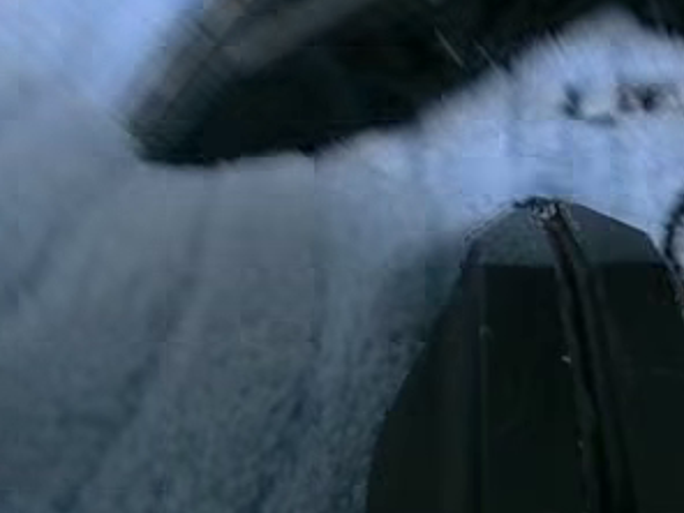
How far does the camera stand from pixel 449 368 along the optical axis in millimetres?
68

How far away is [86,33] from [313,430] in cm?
6.5

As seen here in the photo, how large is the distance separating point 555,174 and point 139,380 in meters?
0.055

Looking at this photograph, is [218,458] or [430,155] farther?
[430,155]

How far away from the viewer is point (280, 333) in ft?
0.289

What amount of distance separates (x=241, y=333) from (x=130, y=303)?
0.010m

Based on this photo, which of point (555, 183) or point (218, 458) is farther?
point (555, 183)

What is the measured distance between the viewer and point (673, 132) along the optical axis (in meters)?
0.113

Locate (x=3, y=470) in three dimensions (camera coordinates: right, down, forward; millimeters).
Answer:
(-26, 16, 75)

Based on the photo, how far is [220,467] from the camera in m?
0.078

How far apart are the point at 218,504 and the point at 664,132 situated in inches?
2.83

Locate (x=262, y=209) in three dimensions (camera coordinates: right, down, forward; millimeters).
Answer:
(-9, -5, 103)

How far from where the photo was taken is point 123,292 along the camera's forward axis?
0.088 meters

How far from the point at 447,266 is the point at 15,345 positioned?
0.043m

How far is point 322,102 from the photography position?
0.360 ft

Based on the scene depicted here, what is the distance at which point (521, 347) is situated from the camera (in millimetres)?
67

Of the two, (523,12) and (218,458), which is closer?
(218,458)

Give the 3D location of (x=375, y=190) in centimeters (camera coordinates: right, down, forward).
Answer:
(0.4, -0.8, 11.0)

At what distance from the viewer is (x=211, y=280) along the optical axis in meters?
0.092

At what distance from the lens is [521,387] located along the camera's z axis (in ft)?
0.212
